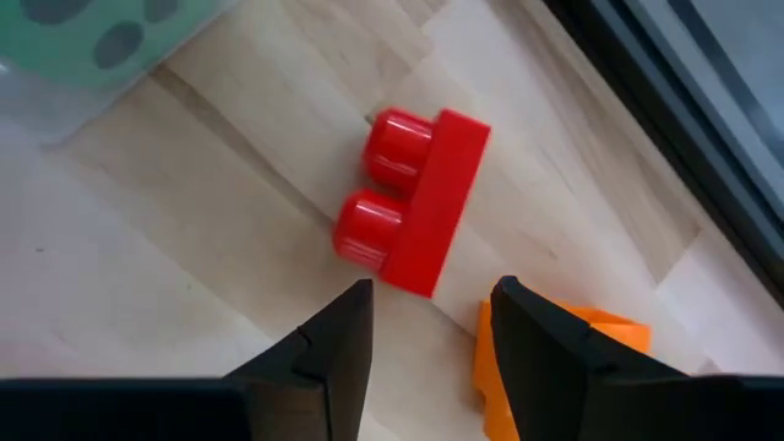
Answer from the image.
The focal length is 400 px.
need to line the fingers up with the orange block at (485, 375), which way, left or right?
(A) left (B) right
B

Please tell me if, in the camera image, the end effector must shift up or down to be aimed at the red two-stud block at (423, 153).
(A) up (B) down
A

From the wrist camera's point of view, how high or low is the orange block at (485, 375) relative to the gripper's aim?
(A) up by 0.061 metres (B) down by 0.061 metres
B

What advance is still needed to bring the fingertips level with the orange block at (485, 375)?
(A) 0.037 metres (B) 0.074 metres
A

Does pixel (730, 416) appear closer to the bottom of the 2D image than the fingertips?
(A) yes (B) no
A

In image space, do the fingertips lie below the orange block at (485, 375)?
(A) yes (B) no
B

